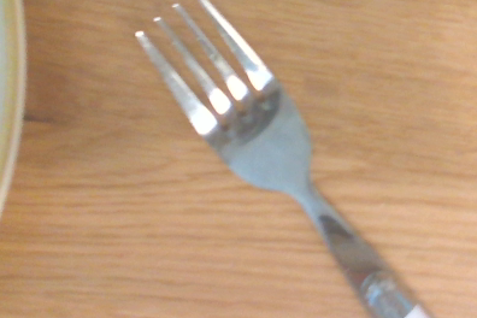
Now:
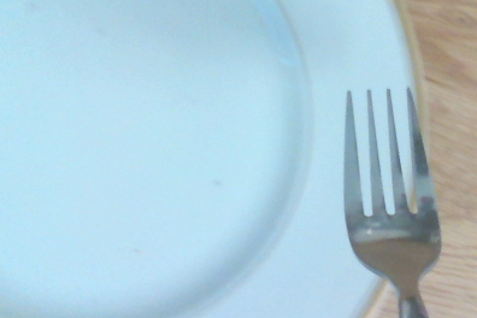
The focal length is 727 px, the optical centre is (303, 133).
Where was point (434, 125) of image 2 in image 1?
[73, 15]
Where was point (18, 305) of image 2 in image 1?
out of view
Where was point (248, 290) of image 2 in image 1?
out of view
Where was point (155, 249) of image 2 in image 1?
out of view
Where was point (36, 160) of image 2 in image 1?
out of view
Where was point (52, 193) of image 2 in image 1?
out of view
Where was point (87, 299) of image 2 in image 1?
out of view
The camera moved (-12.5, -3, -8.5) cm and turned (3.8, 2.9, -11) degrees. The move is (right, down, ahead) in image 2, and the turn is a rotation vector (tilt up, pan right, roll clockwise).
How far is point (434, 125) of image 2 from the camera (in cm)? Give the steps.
Same point in image 1: (73, 15)
Lens distortion: small
Corrected for the turn = (73, 15) rotated by (-3.8, -2.9, 11) degrees = (57, 17)
Disparity in x = 57 − 434 = -377 px
Pixels from centre = 57 − 303 = -246 px
Depth = (focal length × move right − pixels from centre × move ahead) ÷ disparity = (727 × (-12.5) − (-246) × (-8.5)) ÷ (-377) = (-9087.5 − 2091) ÷ (-377) = -11178.5 ÷ (-377) = 29.7 cm
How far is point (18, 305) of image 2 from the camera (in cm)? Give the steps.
Same point in image 1: out of view, so can't triangulate
Depth by eye ≈ 27.6 cm
